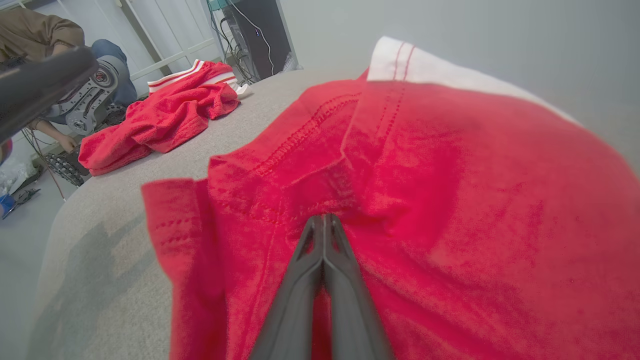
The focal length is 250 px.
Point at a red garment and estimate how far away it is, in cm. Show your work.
Location: (192, 96)
Edges: (80, 162), (232, 75)
Apparent size = sqrt((232 - 80)^2 + (162 - 75)^2) = 175 px
Real size: about 24.9 cm
Distance = focal length * real size / apparent size = 250 * 24.9 / 175 = 35.6 cm
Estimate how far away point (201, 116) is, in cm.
34.5
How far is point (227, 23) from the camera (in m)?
1.581
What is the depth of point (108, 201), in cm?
26.8
